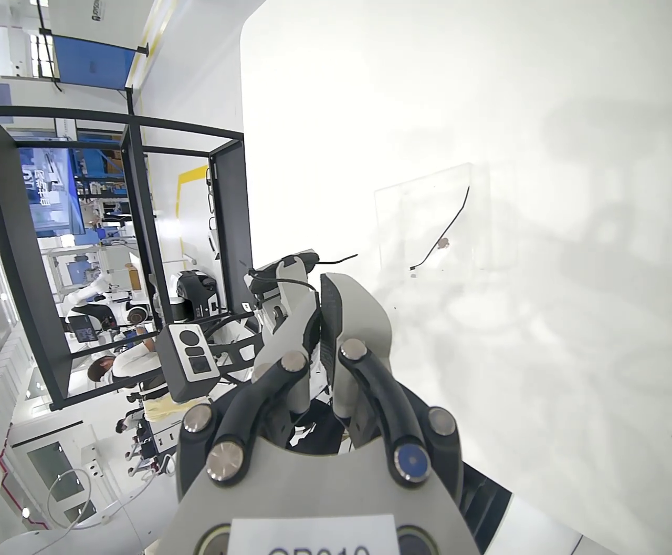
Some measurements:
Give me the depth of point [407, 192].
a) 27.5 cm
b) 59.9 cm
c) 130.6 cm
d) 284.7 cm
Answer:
a) 27.5 cm
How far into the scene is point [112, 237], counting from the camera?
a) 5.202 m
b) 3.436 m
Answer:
b) 3.436 m
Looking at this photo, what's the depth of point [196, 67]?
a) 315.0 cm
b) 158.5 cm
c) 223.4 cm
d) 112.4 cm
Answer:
c) 223.4 cm
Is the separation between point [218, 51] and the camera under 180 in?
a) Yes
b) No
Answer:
a) Yes
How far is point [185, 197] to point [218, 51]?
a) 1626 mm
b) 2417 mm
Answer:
a) 1626 mm
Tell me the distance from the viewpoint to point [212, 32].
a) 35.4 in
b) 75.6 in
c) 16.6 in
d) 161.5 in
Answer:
b) 75.6 in
